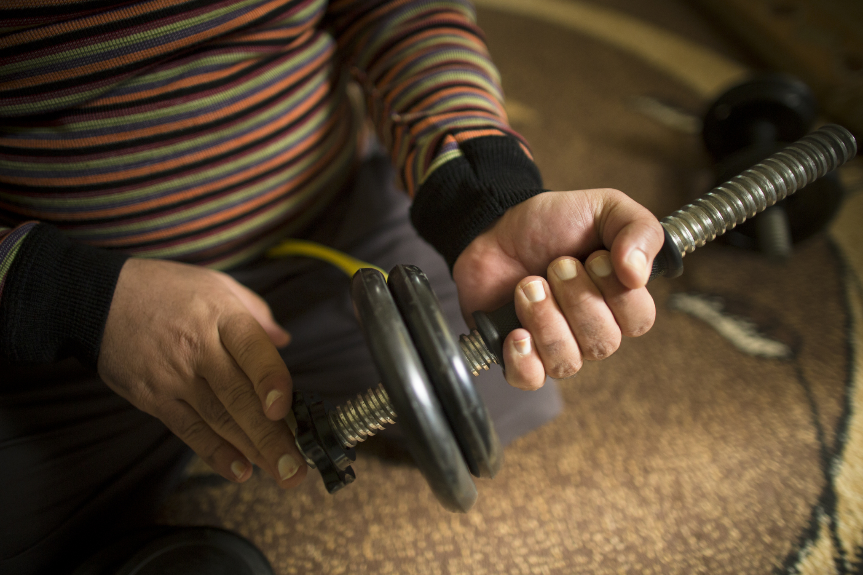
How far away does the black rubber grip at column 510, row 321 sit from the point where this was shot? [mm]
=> 347 mm
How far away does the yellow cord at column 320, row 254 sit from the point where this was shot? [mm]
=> 460 mm
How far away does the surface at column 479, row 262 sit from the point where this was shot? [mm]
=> 396 mm
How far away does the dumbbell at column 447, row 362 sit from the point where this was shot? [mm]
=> 284 mm
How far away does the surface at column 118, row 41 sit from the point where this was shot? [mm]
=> 369 mm
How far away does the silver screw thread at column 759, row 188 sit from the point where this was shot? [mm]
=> 334 mm
